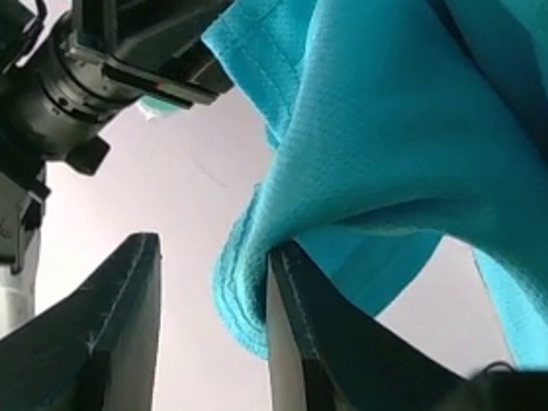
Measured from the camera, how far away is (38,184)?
427 millimetres

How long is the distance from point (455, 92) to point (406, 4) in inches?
0.98

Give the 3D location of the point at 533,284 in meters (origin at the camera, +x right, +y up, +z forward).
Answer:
(0.047, -0.014, 0.145)

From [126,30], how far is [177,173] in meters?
0.455

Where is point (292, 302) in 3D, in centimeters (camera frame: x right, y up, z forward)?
(0.2, -1.3, 10.8)

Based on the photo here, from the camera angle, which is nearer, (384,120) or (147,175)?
(384,120)

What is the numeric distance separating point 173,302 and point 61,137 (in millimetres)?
478

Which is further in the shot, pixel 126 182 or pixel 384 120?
pixel 126 182

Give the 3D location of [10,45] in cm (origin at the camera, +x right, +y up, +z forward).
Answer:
(-13.8, 8.4, 39.0)

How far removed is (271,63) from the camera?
0.196 meters

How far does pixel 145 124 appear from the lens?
2.434 ft

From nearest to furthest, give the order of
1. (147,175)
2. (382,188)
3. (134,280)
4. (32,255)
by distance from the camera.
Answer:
1. (134,280)
2. (382,188)
3. (32,255)
4. (147,175)

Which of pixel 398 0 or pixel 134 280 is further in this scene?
pixel 398 0

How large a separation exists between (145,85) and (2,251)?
0.504 feet

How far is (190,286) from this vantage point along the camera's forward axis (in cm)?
85.7

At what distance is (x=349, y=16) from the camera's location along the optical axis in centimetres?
16.4

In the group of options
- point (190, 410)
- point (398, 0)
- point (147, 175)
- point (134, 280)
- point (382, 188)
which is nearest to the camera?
point (134, 280)

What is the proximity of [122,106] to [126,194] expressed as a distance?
399mm

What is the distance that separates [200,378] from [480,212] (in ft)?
2.728

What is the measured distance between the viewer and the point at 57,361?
84 mm

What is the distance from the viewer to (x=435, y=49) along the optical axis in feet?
0.520

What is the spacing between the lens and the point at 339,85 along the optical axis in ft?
0.500

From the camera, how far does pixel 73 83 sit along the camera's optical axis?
1.262 ft
